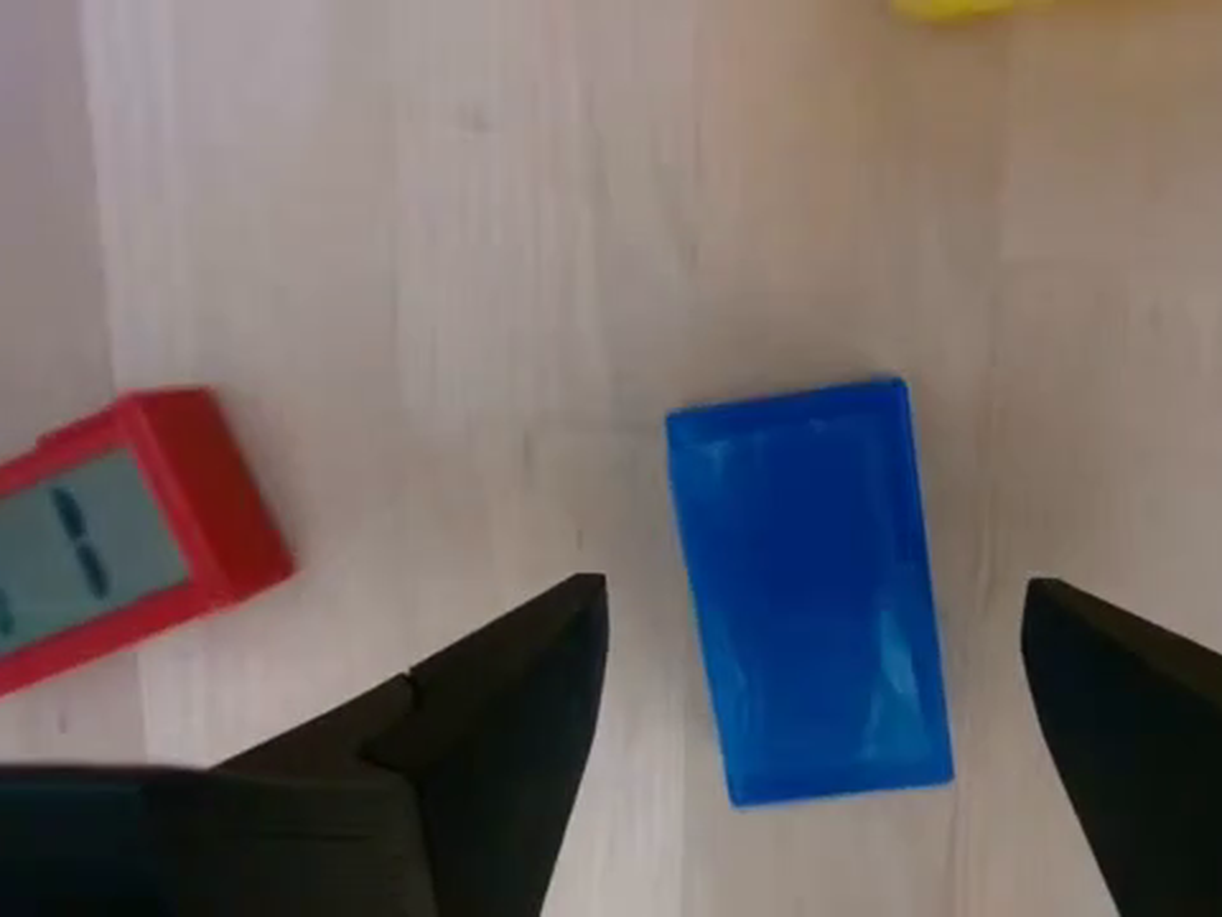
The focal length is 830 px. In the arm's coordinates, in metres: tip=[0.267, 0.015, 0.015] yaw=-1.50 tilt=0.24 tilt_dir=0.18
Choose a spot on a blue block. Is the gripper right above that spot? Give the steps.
Blue block: pixel (808, 592)
Going straight down, the gripper lands at: (807, 590)
Gap right in the picture: about 0.000 m
Gap up in the picture: about 0.000 m
Picture right, in the arm's axes = (cos(yaw), sin(yaw)) = (cos(-1.50), sin(-1.50)) = (0.071, -0.997)
Picture up, in the arm's axes = (-sin(yaw), cos(yaw)) = (0.997, 0.071)
Move = gap right * picture right + gap up * picture up = 0.000 * (0.071, -0.997) + 0.000 * (0.997, 0.071) = (0.000, 0.000) m
Target = tip + move = (0.267, 0.015) + (0.000, 0.000) = (0.267, 0.015) m
Distance to move = sqrt(0.000^2 + 0.000^2) = 0.000 m
Lined up (within 0.02 m)? 0.000 < 0.02, so yes
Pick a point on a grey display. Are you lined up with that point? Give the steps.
Grey display: pixel (70, 551)
Going straight down, the gripper lands at: (807, 590)
Gap right in the picture: about -0.114 m
Gap up in the picture: about 0.005 m
Picture right, in the arm's axes = (cos(yaw), sin(yaw)) = (cos(-1.50), sin(-1.50)) = (0.071, -0.997)
Picture up, in the arm's axes = (-sin(yaw), cos(yaw)) = (0.997, 0.071)
Move = gap right * picture right + gap up * picture up = -0.114 * (0.071, -0.997) + 0.005 * (0.997, 0.071) = (-0.003, 0.114) m
Target = tip + move = (0.267, 0.015) + (-0.003, 0.114) = (0.264, 0.129) m
Distance to move = sqrt((-0.003)^2 + 0.114^2) = 0.114 m
Lined up (within 0.02 m)? 0.114 >= 0.02, so no
